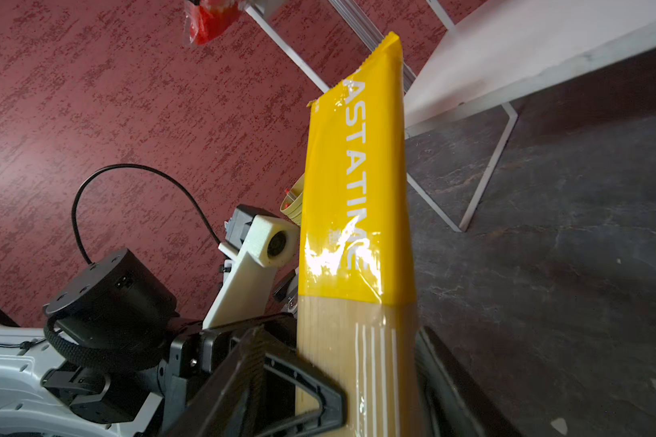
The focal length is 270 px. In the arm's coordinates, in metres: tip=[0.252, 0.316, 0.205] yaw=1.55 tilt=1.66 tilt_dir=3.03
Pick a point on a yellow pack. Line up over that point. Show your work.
Yellow pack: pixel (356, 247)
Spot straight below the gripper: (411, 402)
Gap right in the image: about 0.011 m (measured in the arm's xy plane; from this camera angle, the point appears left of the landing spot)
Gap up in the image: about 0.055 m
Image right, in the arm's axes = (cos(yaw), sin(yaw)) = (cos(1.55), sin(1.55)) = (0.021, 1.000)
Image up, in the arm's axes = (-sin(yaw), cos(yaw)) = (-1.000, 0.021)
Move = gap right * image right + gap up * image up = 0.011 * (0.021, 1.000) + 0.055 * (-1.000, 0.021) = (-0.055, 0.012) m
New position = tip + move = (0.252, 0.316) + (-0.055, 0.012) = (0.197, 0.328) m
Distance to move = sqrt((-0.055)^2 + 0.012^2) = 0.056 m
Lined up already (within 0.02 m)? 0.056 >= 0.02, so no
